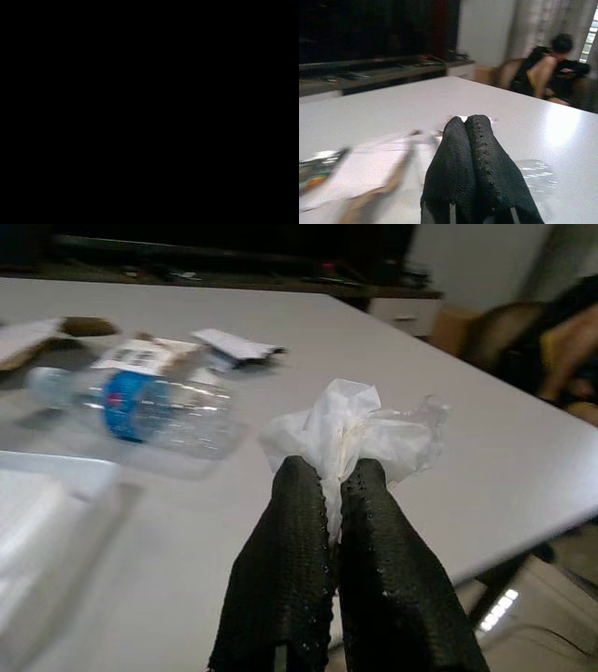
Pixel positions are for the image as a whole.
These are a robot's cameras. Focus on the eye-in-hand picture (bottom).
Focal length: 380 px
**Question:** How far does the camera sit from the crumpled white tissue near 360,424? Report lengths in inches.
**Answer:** approximately 3.9 inches

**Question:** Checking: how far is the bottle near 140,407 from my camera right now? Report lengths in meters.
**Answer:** approximately 0.273 meters

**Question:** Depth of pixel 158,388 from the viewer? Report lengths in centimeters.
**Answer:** approximately 27.8 centimeters

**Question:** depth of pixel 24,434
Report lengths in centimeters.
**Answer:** approximately 27.8 centimeters

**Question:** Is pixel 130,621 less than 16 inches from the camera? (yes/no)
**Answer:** yes

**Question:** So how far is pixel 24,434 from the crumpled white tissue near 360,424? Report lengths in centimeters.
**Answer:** approximately 28.4 centimeters

